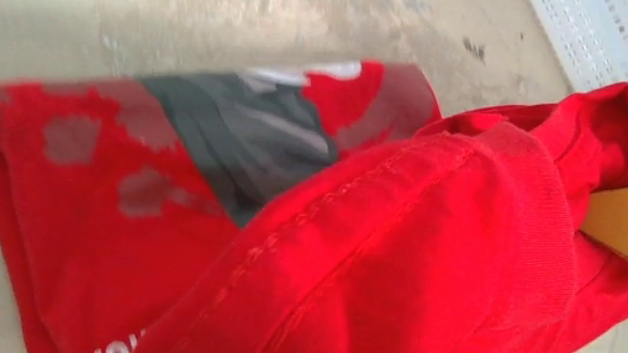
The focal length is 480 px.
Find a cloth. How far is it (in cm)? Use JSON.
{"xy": [260, 231], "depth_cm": 6.7}
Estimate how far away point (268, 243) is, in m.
0.065
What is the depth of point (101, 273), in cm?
16.5
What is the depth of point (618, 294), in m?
0.212
